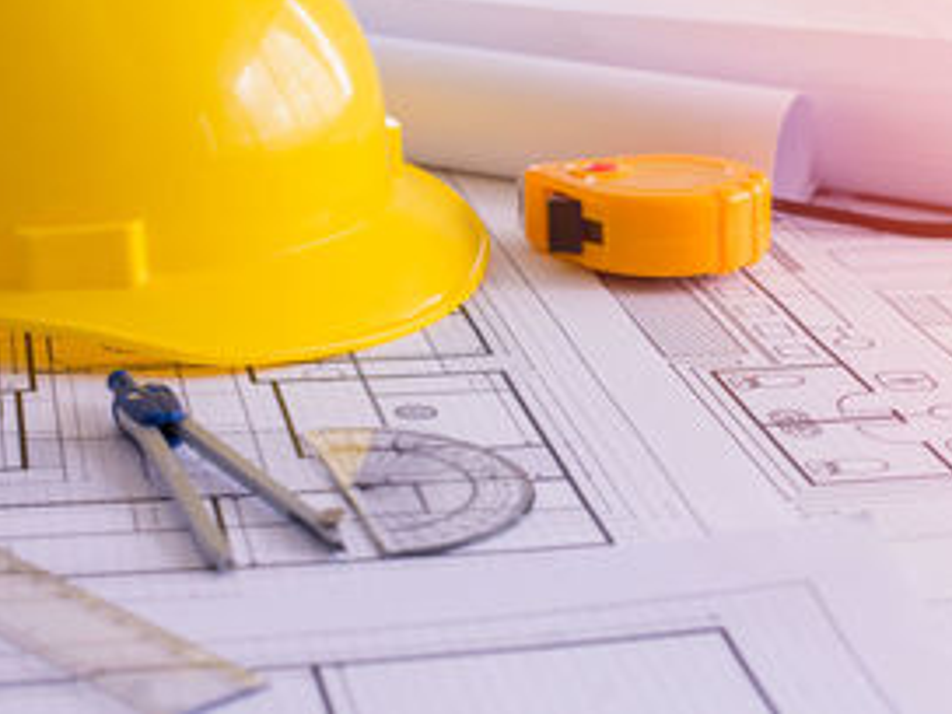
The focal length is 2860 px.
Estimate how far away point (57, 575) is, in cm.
80.1
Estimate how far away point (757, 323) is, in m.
1.018
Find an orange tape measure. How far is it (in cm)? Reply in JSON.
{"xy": [649, 215], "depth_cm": 104.7}
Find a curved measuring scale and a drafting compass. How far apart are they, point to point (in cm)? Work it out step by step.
Curved measuring scale: at (421, 488), depth ≈ 85.9 cm
Drafting compass: at (180, 428), depth ≈ 87.6 cm
Offset across the image ≈ 7.7 cm
Depth offset = 87.6 − 85.9 = 1.7 cm
Straight-line distance = √(offset across the image² + depth offset²) = √(7.7² + 1.7²) = 7.9 cm
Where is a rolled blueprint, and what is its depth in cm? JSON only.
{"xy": [845, 85], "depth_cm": 118.3}
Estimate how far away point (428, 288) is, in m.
1.013
